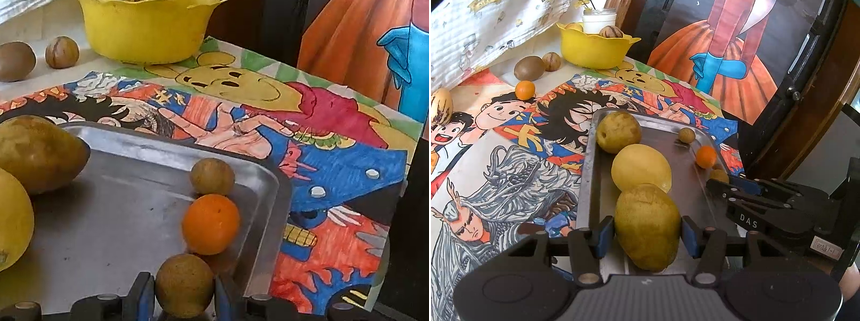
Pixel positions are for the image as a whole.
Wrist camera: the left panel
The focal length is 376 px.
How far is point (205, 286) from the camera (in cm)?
13.7
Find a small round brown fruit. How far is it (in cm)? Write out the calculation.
Position in the image: (185, 285)
Edge pixels: (184, 254), (184, 318)
Size in pixels = 318 - 254 = 64 px
Real size ~ 2.5 cm
Depth = focal length * real size / size in pixels = 376 * 2.5 / 64 = 14.7 cm
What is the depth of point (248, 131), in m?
0.319
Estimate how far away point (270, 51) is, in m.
0.760
